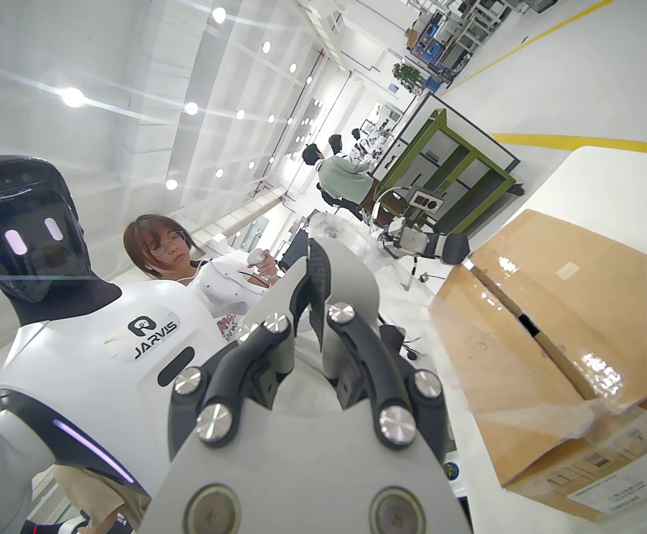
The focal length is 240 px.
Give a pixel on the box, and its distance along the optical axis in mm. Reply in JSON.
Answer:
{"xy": [551, 323], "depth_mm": 242}

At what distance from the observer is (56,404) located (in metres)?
0.260

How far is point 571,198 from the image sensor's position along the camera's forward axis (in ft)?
1.574

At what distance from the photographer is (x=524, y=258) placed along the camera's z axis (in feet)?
1.052

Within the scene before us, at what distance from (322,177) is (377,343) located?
264.3cm

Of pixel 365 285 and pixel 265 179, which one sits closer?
pixel 365 285

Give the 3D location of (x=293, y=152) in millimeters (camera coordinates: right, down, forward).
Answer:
(-610, -2899, 6502)

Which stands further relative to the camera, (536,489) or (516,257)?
(516,257)

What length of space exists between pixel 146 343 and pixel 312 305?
33.3cm

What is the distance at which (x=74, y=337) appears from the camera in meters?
0.309

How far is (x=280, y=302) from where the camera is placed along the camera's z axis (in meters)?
0.098

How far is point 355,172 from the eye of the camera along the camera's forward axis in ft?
8.005

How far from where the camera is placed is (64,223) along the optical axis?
364mm

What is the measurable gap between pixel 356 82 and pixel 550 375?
23.321ft

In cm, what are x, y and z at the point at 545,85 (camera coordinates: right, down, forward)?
(181.0, -137.0, 167.8)

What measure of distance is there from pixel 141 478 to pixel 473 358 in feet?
1.577

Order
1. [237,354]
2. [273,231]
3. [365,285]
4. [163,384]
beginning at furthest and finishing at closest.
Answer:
[273,231], [163,384], [365,285], [237,354]

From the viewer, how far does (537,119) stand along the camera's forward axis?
159.2 centimetres
